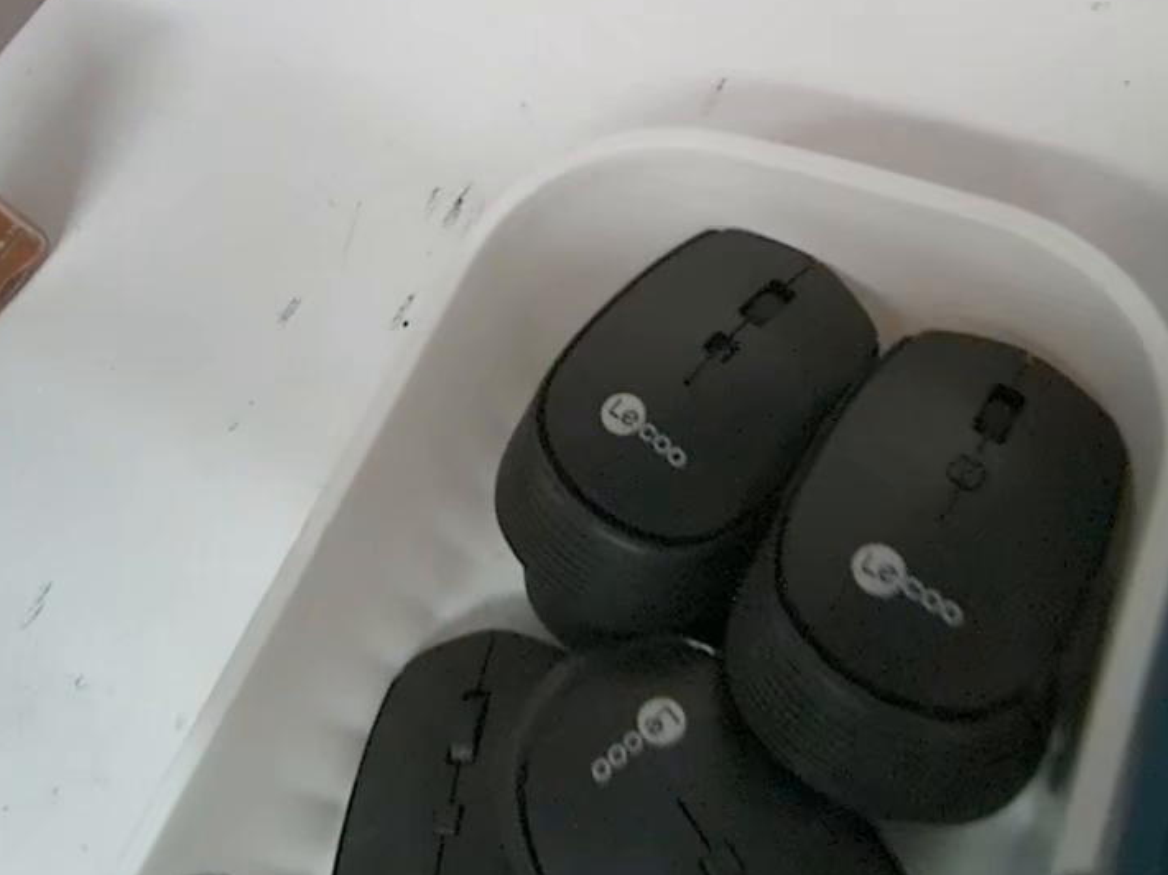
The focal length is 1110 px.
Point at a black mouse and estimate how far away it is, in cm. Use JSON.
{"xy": [923, 594], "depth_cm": 19.9}
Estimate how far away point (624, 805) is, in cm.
20.5
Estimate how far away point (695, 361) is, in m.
0.239
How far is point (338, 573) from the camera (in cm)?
24.4
